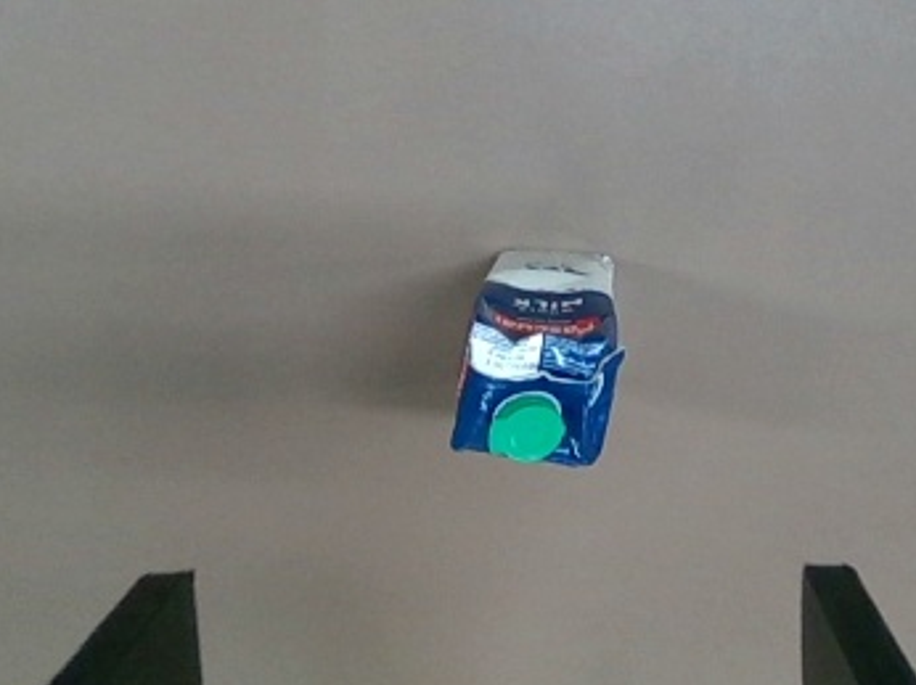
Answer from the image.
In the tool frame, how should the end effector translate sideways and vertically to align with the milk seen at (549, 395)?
right: 0.5 cm and down: 5.8 cm
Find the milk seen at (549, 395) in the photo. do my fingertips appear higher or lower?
lower
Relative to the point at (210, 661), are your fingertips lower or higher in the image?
higher
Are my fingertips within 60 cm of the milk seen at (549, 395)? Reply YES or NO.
YES
